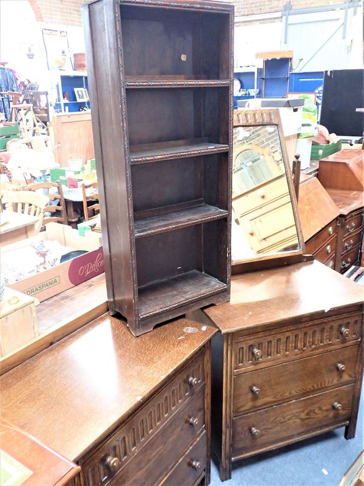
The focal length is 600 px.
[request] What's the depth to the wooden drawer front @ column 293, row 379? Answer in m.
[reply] 2.73 m.
